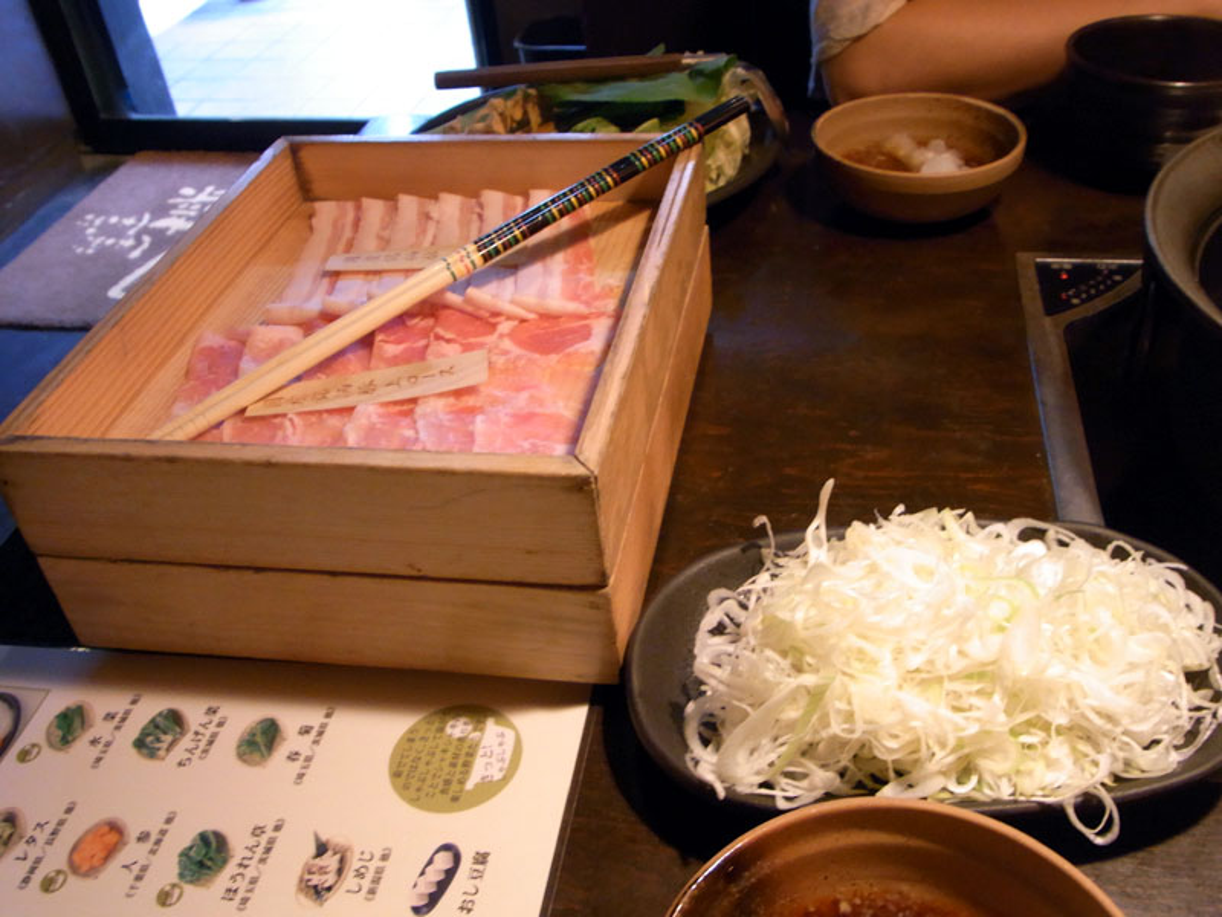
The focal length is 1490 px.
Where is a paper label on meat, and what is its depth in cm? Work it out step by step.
Location: (378, 384)
Edge pixels: (246, 408), (484, 366)
Apparent span = sqrt((484 - 246)^2 + (408 - 366)^2) = 242 px
Actual span: about 8.3 cm
Distance from the camera = focal length * actual span / apparent span = 1490 * 8.3 / 242 = 51.1 cm
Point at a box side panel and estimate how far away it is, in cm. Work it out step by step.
Location: (339, 618)
Edge pixels: (60, 595), (614, 641)
Apparent span = sqrt((614 - 60)^2 + (641 - 595)^2) = 556 px
Actual span: about 18.1 cm
Distance from the camera = focal length * actual span / apparent span = 1490 * 18.1 / 556 = 48.5 cm
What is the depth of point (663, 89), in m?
0.704
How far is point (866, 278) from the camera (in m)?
0.680
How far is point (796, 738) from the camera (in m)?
0.432
